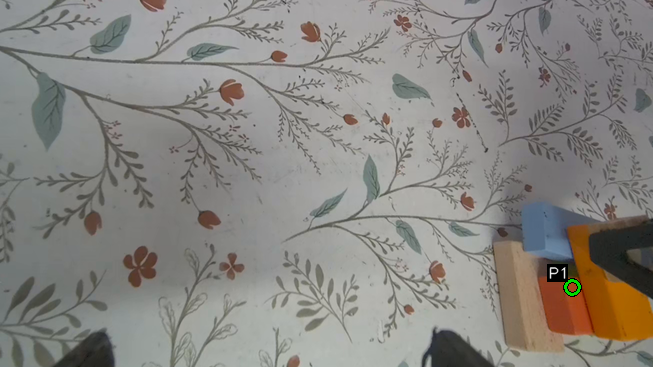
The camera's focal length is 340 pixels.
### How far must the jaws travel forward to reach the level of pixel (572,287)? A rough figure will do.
Approx. 81 mm

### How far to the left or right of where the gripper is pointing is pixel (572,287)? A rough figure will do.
176 mm right

